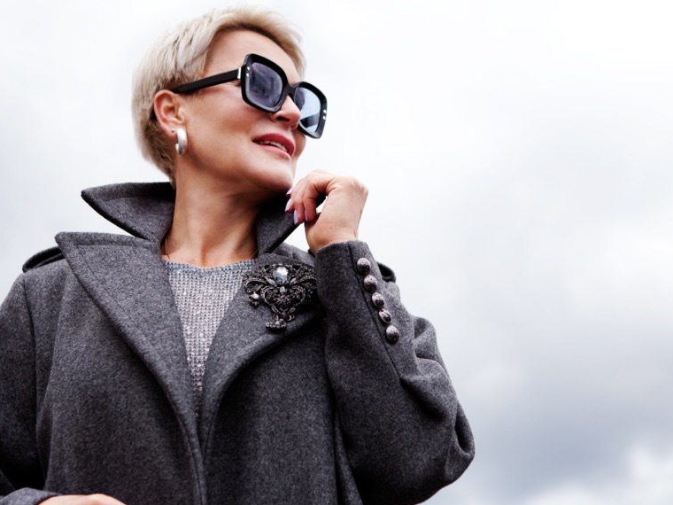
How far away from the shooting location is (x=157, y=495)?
211 centimetres

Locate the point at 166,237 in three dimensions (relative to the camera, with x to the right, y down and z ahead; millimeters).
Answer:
(-473, -41, 2861)

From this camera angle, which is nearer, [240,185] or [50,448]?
[50,448]

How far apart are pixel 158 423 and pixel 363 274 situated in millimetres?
570

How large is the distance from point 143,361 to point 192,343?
0.20 m

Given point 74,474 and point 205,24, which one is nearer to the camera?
point 74,474

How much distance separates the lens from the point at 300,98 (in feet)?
9.31

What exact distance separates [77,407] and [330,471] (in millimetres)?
577

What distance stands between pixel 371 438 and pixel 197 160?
3.30ft

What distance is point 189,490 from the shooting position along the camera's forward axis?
6.83 feet

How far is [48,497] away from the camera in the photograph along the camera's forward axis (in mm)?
2061

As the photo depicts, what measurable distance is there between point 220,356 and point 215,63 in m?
0.97

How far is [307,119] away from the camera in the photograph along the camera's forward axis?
2859 mm

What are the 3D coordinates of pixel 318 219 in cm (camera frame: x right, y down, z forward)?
(-4, -8, 245)

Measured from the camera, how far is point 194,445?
2.10m

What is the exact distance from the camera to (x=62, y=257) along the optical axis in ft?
9.11

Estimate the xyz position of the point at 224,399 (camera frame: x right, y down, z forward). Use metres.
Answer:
(-0.25, 0.32, 2.27)

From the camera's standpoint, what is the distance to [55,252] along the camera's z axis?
2.78 m

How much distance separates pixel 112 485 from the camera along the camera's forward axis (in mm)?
2170

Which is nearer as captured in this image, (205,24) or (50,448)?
(50,448)

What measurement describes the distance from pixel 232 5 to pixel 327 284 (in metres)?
1.03
